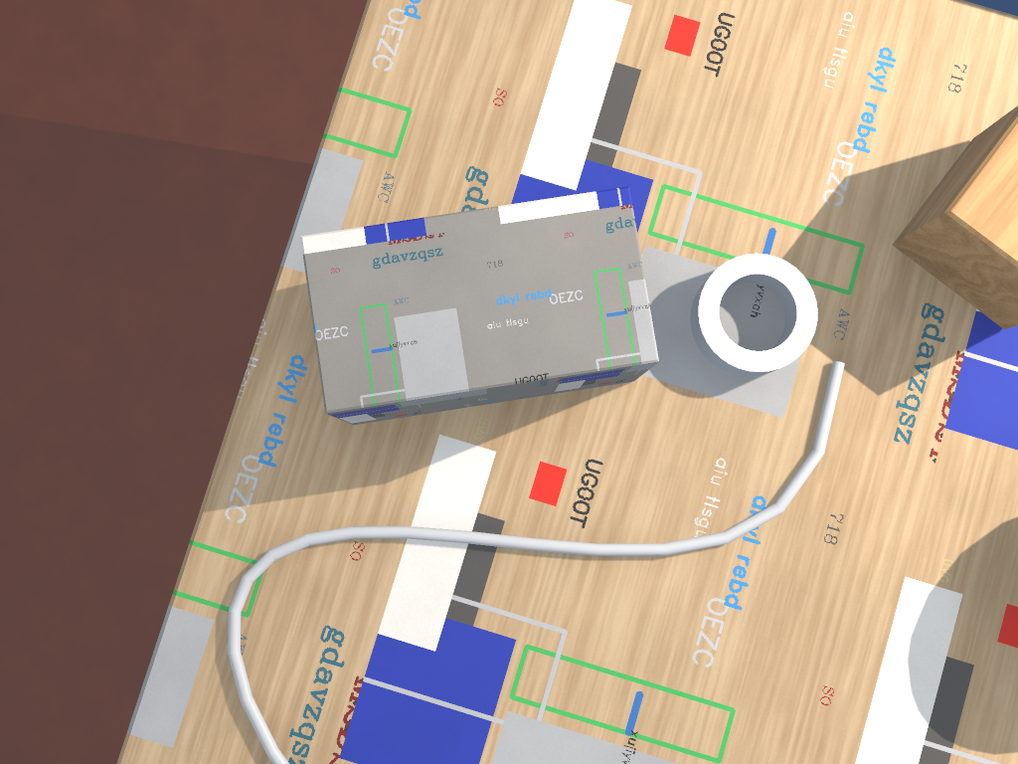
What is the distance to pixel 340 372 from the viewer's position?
396 mm

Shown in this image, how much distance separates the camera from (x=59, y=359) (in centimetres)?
140.3

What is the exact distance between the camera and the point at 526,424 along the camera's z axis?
0.472 meters

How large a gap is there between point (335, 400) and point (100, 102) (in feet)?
3.920

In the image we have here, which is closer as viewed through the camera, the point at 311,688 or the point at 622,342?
the point at 622,342

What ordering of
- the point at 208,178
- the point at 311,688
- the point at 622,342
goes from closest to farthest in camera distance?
the point at 622,342 < the point at 311,688 < the point at 208,178

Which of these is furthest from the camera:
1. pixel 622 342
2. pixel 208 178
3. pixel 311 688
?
pixel 208 178

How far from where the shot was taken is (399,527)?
46.4cm

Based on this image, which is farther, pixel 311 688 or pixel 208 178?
pixel 208 178

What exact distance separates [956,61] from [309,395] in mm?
317

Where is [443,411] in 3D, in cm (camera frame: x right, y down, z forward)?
(-2.8, 1.2, 47.3)

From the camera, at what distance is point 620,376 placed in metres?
0.437

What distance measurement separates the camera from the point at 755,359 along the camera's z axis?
17.97 inches

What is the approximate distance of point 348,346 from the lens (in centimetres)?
39.7

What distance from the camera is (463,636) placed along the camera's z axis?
0.464m

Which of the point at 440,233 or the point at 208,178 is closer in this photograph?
the point at 440,233

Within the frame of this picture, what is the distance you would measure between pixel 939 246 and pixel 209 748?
361mm

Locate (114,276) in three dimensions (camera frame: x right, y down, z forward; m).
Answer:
(-0.499, -0.134, 1.414)

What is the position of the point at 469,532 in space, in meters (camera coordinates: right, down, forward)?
(-0.016, 0.063, 0.464)

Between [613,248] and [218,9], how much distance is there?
120.6 cm

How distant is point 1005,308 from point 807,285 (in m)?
0.081

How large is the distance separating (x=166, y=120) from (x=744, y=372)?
3.797 ft

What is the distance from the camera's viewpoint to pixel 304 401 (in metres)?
0.473
